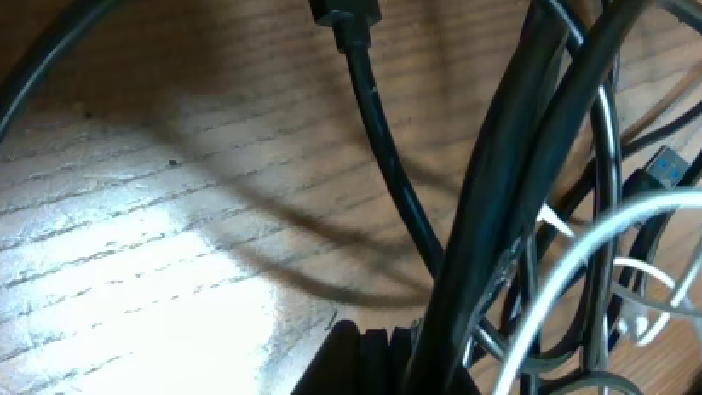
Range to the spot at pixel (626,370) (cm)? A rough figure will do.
27 cm
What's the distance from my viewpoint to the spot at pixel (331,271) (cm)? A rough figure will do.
16 cm
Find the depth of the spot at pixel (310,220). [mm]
150 mm
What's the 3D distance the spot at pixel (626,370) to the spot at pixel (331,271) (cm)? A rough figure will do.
19 cm
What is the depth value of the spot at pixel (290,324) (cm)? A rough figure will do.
16 cm
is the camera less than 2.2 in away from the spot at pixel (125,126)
Nope
